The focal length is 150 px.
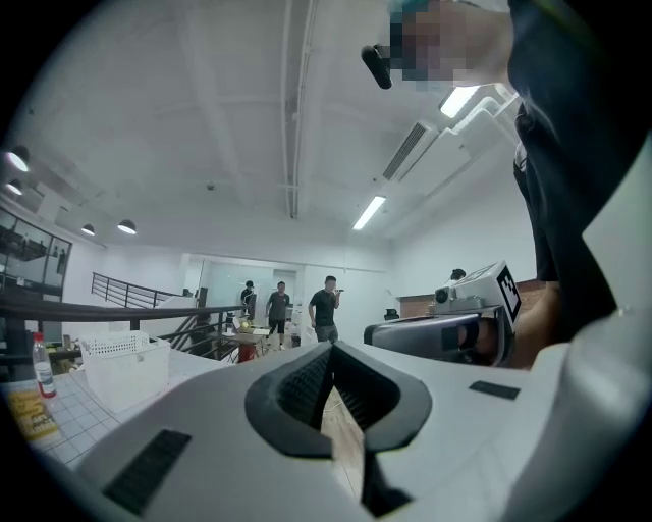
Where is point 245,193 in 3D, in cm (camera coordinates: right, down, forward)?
(-197.9, -164.2, 315.6)

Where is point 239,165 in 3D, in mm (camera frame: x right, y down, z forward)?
(-1784, -1945, 2506)

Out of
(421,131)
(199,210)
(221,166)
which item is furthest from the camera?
(199,210)

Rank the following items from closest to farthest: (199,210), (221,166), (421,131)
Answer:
(421,131) → (221,166) → (199,210)

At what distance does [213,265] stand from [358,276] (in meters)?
5.069

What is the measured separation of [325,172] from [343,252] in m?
2.066

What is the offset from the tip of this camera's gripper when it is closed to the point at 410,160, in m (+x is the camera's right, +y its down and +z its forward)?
(0.940, -1.267, 1.387)

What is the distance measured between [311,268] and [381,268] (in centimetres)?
194.9

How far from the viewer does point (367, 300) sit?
3984mm

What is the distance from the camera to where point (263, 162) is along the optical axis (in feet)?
8.155

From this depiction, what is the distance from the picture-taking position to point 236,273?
5.035 meters

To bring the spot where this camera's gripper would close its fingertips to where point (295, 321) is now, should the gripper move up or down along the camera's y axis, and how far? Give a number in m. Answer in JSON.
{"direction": "down", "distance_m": 1.766}

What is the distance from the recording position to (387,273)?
13.795 ft

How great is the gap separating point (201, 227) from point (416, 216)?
5.481 meters

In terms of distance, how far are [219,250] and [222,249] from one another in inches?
3.50

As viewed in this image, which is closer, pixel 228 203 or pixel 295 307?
pixel 228 203

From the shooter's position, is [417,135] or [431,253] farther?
[431,253]

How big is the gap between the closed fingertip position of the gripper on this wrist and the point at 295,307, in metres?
5.044

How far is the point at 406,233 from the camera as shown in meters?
3.690

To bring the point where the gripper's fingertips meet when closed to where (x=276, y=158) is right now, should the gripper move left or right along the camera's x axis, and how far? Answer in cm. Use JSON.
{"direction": "left", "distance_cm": 97.1}

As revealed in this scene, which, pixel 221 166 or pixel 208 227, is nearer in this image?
pixel 221 166

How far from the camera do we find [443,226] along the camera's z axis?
8.485ft

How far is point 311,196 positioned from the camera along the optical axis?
10.826ft

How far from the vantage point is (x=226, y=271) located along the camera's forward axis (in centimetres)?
494.7

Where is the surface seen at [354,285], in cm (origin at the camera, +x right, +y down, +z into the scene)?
(64.2, 60.0, 398.7)

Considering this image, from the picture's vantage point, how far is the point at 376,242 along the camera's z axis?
428.9 cm

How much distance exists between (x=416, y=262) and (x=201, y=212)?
5.744m
